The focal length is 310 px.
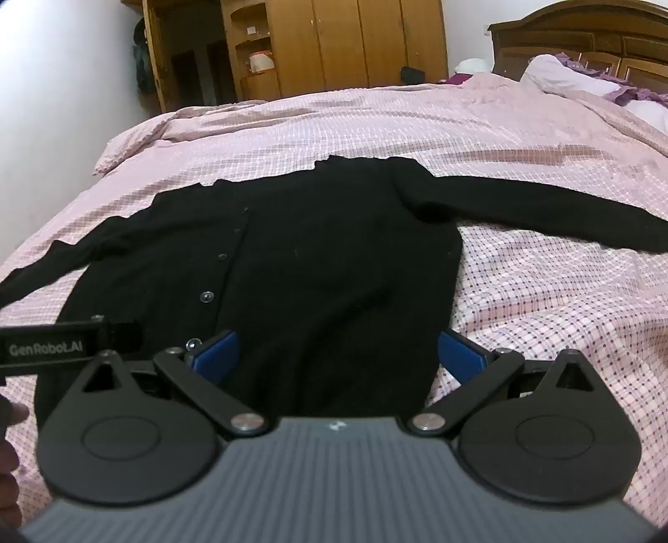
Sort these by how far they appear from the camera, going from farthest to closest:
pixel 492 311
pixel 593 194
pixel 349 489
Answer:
pixel 593 194
pixel 492 311
pixel 349 489

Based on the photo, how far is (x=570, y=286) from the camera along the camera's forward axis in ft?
0.708

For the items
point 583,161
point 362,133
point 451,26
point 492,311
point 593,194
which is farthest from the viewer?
point 451,26

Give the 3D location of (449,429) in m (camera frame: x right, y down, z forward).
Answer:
(0.023, 0.035, 0.055)

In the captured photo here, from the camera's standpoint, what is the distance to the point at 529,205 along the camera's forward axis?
12.41 inches

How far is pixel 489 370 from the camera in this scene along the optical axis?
75 mm

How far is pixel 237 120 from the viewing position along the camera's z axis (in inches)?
36.97

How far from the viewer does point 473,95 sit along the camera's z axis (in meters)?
1.027

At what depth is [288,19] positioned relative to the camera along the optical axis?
227.9 centimetres

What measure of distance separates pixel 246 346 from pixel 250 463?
18.2cm

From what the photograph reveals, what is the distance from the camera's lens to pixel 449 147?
0.474 m

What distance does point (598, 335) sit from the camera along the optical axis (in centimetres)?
16.3

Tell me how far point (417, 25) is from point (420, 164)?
2.913 m

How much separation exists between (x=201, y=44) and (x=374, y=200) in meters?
3.806

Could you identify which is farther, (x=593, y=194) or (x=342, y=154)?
(x=342, y=154)

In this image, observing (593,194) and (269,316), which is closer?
(269,316)

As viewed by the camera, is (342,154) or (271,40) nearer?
(342,154)

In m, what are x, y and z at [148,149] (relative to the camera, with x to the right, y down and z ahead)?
(-0.670, -0.385, 0.885)

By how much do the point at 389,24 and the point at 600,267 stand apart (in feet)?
10.135

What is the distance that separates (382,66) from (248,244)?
297.5 centimetres

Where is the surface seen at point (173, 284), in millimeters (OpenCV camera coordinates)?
(-162, 23, 269)

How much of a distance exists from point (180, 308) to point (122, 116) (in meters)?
3.271

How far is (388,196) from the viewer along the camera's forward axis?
14.29 inches
